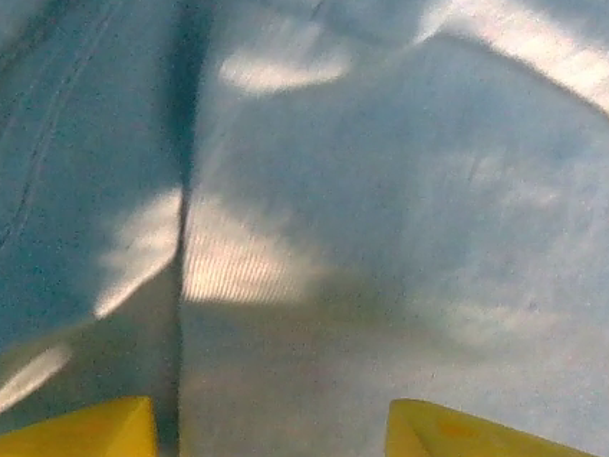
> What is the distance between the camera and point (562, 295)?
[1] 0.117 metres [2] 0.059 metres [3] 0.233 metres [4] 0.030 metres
[1] 0.117 metres
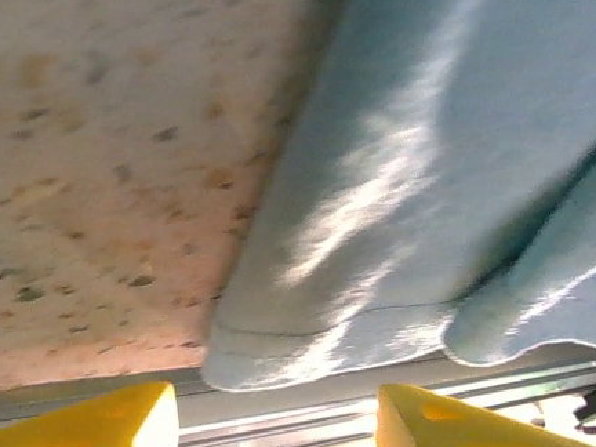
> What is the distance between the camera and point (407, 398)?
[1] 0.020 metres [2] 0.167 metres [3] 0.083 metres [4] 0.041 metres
[3] 0.083 metres
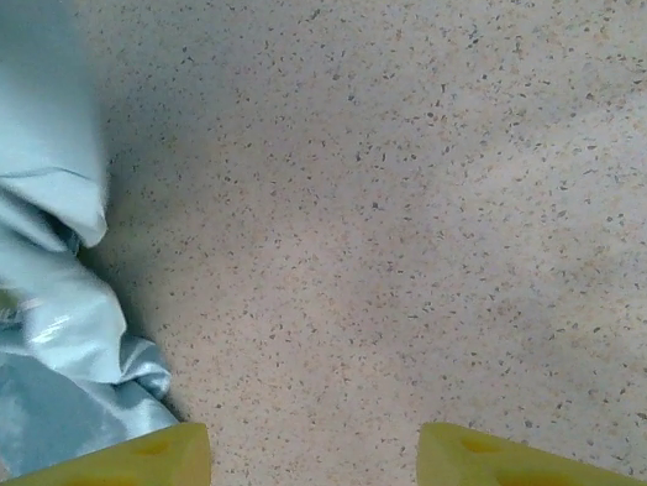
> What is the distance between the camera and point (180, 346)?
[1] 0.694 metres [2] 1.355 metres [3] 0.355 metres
[3] 0.355 metres
